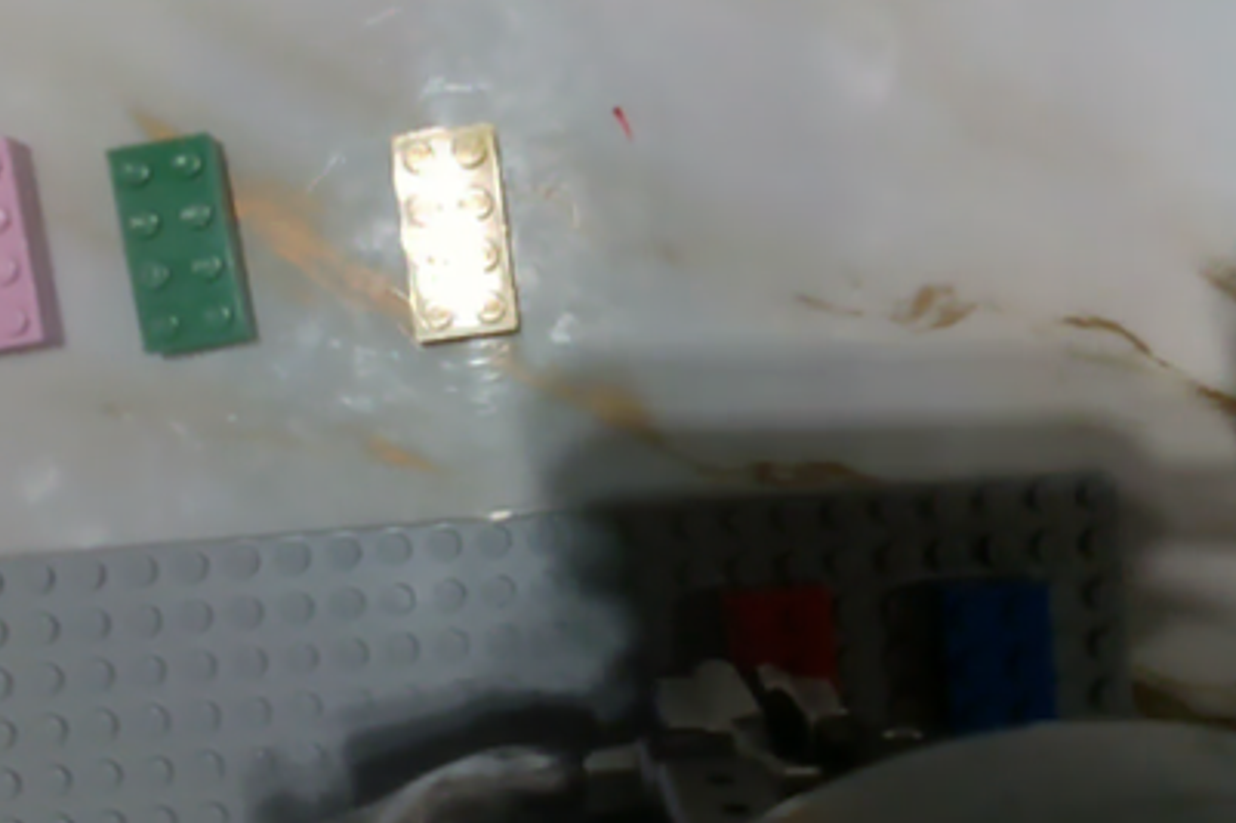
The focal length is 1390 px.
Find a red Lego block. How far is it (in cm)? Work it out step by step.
Position in the image: (778, 618)
Endpoints: (728, 636), (836, 636)
Apparent size = 836 - 728 = 108 px
Actual size ≈ 1.7 cm
Depth = focal length · actual size / apparent size = 1390 · 1.7 / 108 = 21.9 cm
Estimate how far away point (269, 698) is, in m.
0.224
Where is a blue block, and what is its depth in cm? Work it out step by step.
Position in the image: (997, 630)
Endpoints: (945, 659), (1053, 651)
Apparent size = √((1053 - 945)² + (659 - 651)²) = 108 px
Actual size ≈ 1.6 cm
Depth = focal length · actual size / apparent size = 1390 · 1.6 / 108 = 20.6 cm
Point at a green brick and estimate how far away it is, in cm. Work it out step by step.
Position in the image: (167, 174)
Endpoints: (162, 143), (201, 349)
Apparent size = √((201 - 162)² + (349 - 143)²) = 210 px
Actual size ≈ 3.2 cm
Depth = focal length · actual size / apparent size = 1390 · 3.2 / 210 = 21.2 cm
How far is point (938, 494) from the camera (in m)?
0.221
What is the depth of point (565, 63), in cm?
22.4
